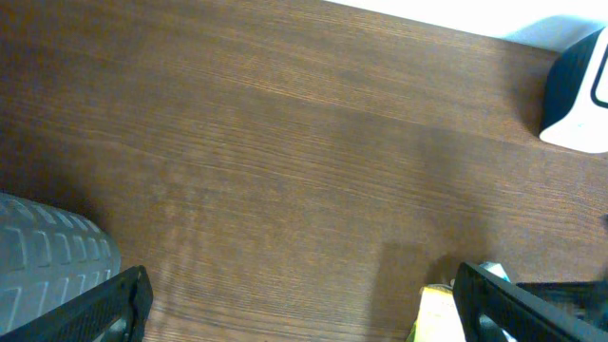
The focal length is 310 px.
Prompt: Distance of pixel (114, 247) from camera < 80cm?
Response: yep

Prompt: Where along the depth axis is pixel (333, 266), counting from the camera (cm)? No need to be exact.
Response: 34cm or so.

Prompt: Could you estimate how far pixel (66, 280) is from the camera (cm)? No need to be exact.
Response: It's roughly 22cm from the lens.

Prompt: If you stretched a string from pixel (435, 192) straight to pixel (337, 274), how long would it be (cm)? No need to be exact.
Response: Roughly 15cm.

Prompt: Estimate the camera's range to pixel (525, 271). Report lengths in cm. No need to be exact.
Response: I'd estimate 36cm.

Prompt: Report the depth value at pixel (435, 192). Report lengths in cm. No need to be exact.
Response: Depth: 37cm.

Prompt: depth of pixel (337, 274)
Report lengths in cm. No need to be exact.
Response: That's 34cm.

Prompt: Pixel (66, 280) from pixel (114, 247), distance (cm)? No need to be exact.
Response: Roughly 10cm.

